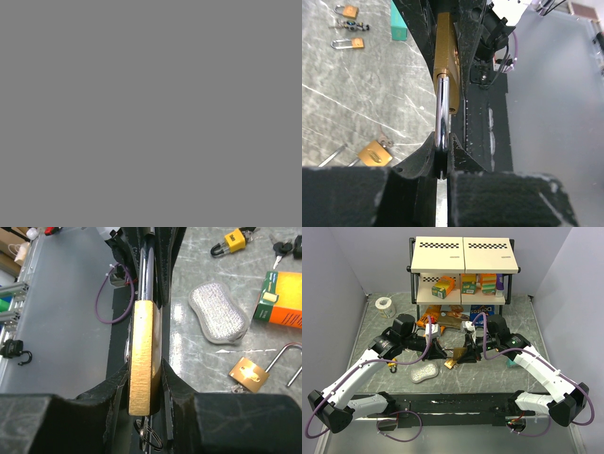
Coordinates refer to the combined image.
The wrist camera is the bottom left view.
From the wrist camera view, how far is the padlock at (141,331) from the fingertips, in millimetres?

64 millimetres

